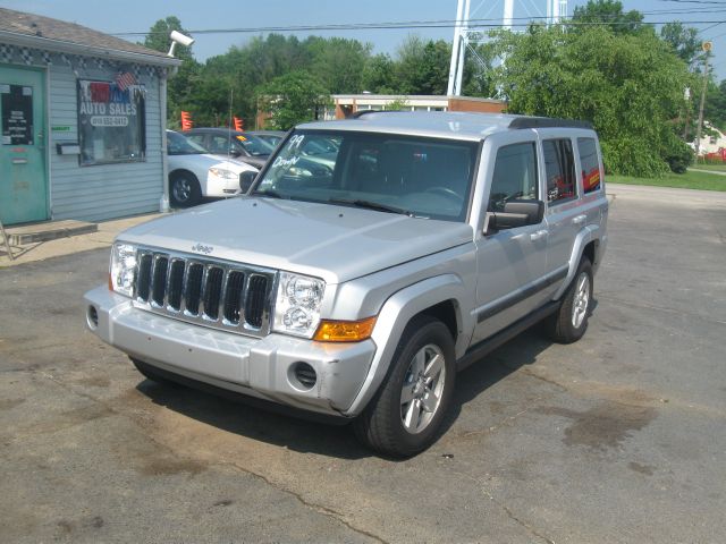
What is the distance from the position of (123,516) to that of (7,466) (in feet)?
2.85

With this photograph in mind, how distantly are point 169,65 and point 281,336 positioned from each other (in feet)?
34.5

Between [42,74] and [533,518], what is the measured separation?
980 centimetres

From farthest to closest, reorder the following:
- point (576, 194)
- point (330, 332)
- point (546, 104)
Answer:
1. point (546, 104)
2. point (576, 194)
3. point (330, 332)

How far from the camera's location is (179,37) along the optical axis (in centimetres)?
1539

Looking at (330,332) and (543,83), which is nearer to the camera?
(330,332)

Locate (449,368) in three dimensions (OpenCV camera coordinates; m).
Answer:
(0.53, 0.59, 4.81)

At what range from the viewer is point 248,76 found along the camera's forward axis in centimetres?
6756

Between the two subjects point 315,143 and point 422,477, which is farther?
point 315,143

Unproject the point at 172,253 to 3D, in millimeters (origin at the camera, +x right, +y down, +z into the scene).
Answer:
(-1068, -105, 4449)

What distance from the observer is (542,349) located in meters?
7.16

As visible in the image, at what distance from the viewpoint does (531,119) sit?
21.1 feet

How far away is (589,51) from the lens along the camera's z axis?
3306cm

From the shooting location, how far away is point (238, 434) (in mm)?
4797

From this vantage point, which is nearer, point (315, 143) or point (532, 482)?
point (532, 482)

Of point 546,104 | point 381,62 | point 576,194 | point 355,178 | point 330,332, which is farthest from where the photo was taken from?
point 381,62

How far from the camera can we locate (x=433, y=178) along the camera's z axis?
5.29 m

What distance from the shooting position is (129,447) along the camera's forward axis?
14.9ft

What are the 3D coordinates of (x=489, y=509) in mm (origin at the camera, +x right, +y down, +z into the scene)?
(650, 1221, 4066)

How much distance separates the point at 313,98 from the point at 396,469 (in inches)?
1372

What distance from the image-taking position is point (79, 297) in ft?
25.9

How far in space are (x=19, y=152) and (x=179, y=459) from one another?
25.9 feet

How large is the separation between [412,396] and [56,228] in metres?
7.88
